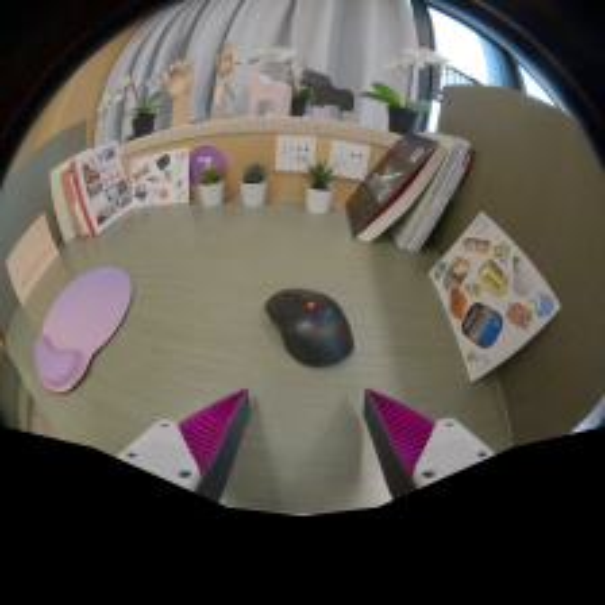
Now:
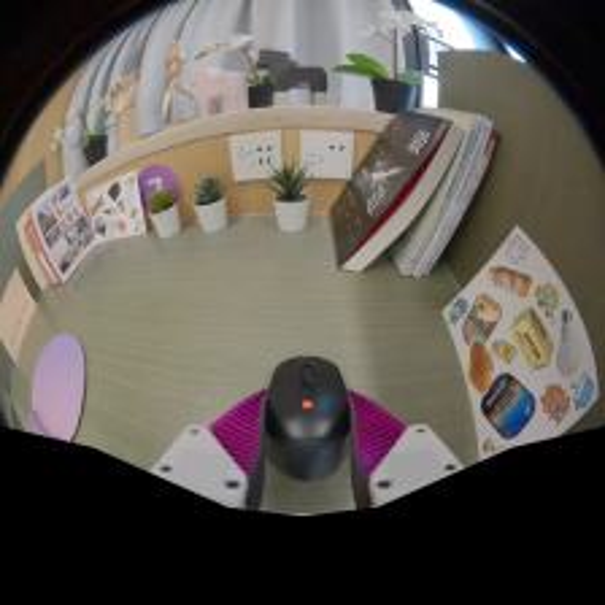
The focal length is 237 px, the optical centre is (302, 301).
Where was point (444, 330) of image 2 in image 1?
[430, 285]
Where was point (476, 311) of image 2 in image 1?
[453, 268]
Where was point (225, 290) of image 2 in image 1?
[269, 242]
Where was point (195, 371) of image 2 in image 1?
[250, 286]
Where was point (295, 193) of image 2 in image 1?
[323, 184]
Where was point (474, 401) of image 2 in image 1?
[455, 327]
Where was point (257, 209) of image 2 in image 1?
[290, 195]
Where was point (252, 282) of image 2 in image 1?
[290, 240]
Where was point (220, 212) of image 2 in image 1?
[260, 192]
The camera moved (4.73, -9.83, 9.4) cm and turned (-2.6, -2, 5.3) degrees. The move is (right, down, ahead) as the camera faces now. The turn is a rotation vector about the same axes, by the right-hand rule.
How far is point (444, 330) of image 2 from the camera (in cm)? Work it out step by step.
In image 1: (430, 285)
Lens distortion: too large to triangulate
Depth by eye ≈ 24.3 cm
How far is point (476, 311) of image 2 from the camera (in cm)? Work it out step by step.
In image 1: (453, 268)
Lens distortion: too large to triangulate
Depth by eye ≈ 20.7 cm
